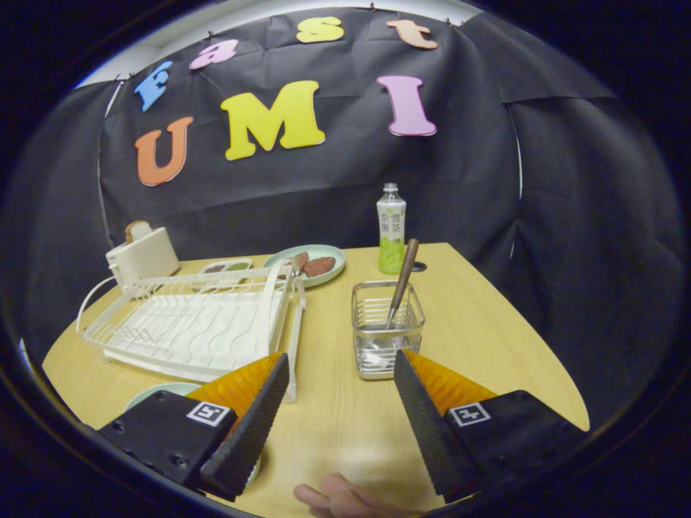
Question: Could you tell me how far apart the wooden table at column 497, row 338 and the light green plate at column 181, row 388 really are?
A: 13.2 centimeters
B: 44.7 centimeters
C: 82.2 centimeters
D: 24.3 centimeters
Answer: B: 44.7 centimeters

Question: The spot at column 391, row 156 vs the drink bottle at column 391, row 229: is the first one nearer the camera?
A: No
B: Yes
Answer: A: No

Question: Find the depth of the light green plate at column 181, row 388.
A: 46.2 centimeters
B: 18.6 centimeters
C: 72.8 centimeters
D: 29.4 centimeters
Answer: B: 18.6 centimeters

